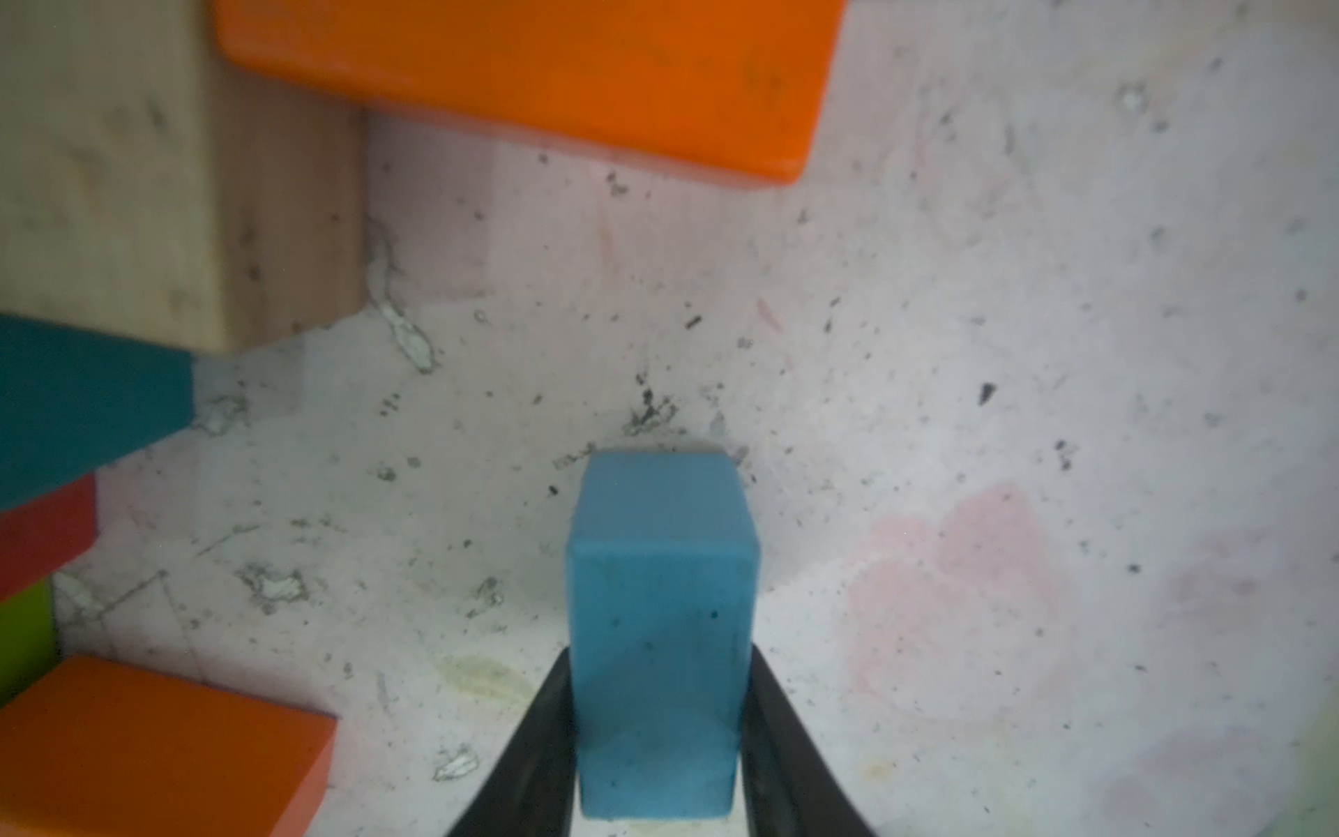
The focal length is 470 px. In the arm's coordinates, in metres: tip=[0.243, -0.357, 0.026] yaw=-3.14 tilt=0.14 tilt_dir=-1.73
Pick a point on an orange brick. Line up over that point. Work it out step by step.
Orange brick: pixel (521, 80)
Spot straight below the gripper: (661, 675)
Gap right in the image ≈ -0.014 m
Gap up in the image ≈ 0.092 m
Image right, in the arm's axes = (cos(yaw), sin(yaw)) = (cos(-3.14), sin(-3.14)) = (-1.000, -0.002)
Image up, in the arm's axes = (-sin(yaw), cos(yaw)) = (0.002, -1.000)
Move = gap right × image right + gap up × image up = -0.014 × (-1.000, -0.002) + 0.092 × (0.002, -1.000) = (0.014, -0.092) m
Goal = tip + move = (0.243, -0.357) + (0.014, -0.092) = (0.257, -0.449) m
Length of the move = √(0.014² + (-0.092)²) = 0.093 m
Lined up already (within 0.02 m)? 0.093 ≥ 0.02, so no
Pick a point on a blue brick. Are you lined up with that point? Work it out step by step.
Blue brick: pixel (659, 565)
Spot straight below the gripper: (661, 675)
Gap right in the image ≈ -0.001 m
Gap up in the image ≈ 0.036 m
Image right, in the arm's axes = (cos(yaw), sin(yaw)) = (cos(-3.14), sin(-3.14)) = (-1.000, -0.002)
Image up, in the arm's axes = (-sin(yaw), cos(yaw)) = (0.002, -1.000)
Move = gap right × image right + gap up × image up = -0.001 × (-1.000, -0.002) + 0.036 × (0.002, -1.000) = (0.001, -0.036) m
Goal = tip + move = (0.243, -0.357) + (0.001, -0.036) = (0.244, -0.393) m
Length of the move = √(0.001² + (-0.036)²) = 0.036 m
Lined up (within 0.02 m)? 0.036 ≥ 0.02, so no
